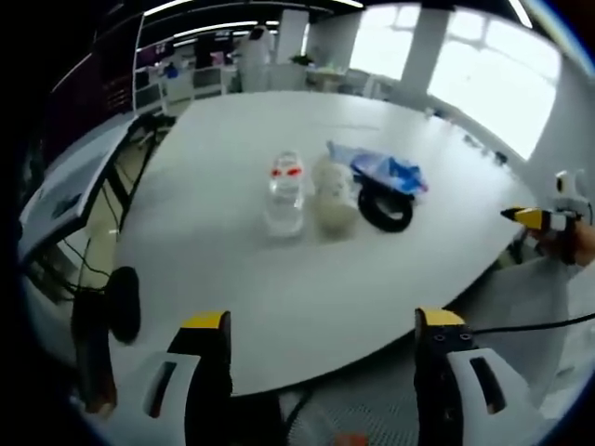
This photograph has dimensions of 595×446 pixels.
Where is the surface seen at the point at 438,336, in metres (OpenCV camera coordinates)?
(0.059, 0.052, 0.072)

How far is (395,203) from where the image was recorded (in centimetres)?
35.1

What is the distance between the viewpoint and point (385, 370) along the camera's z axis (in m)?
0.17

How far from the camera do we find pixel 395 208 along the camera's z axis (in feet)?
1.12

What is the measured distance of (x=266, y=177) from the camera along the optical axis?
34.7 cm

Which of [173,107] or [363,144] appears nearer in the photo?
[363,144]

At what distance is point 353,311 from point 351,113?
0.76 meters

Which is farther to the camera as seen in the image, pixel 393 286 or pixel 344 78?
pixel 344 78

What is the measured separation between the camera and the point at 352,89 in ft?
8.25

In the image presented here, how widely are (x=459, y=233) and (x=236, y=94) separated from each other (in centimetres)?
111.1

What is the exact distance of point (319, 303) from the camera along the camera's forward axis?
8.41 inches

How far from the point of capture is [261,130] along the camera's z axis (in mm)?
484

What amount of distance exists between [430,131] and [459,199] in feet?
2.11

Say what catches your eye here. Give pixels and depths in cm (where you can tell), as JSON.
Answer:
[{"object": "black cable coil", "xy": [384, 208]}, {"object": "clear bottle", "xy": [285, 192]}, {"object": "blue bag", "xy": [386, 171], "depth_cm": 31.5}, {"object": "pale jar", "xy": [335, 197], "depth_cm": 25.6}]

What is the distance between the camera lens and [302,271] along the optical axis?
0.24 metres

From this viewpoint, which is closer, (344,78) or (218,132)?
(218,132)

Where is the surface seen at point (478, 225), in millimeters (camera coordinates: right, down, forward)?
(396, -8, 368)

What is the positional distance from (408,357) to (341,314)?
10.4cm
